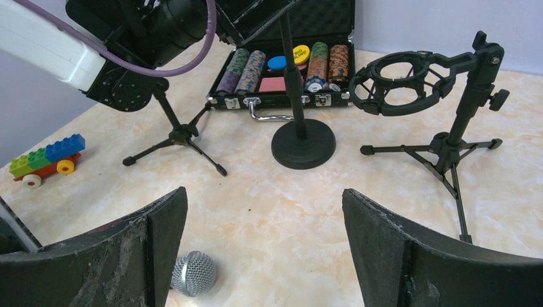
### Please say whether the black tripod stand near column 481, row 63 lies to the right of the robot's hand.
Yes.

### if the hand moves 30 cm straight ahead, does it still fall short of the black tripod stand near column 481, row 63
No.

